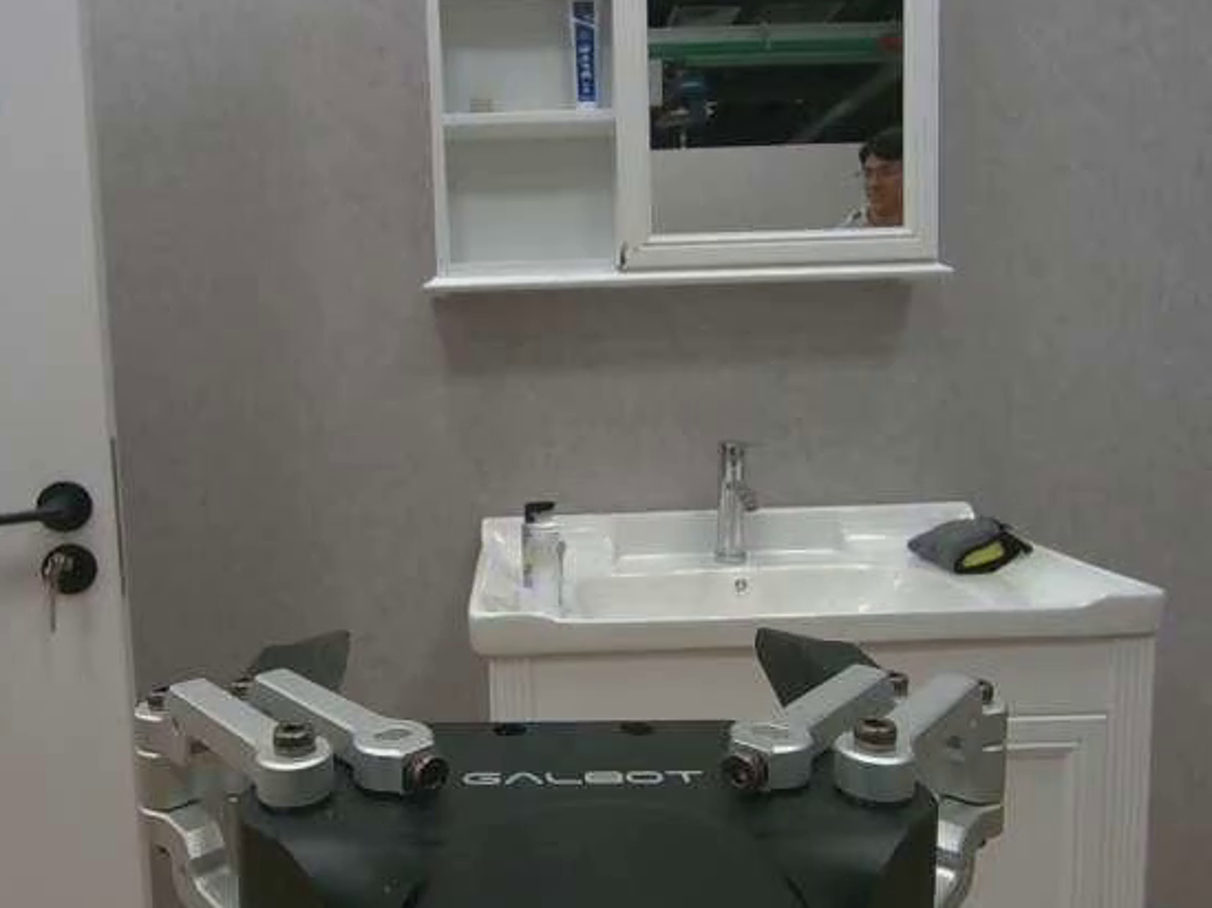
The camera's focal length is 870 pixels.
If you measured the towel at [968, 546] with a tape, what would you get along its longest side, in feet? 0.5 feet.
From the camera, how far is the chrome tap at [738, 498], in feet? 4.4 feet.
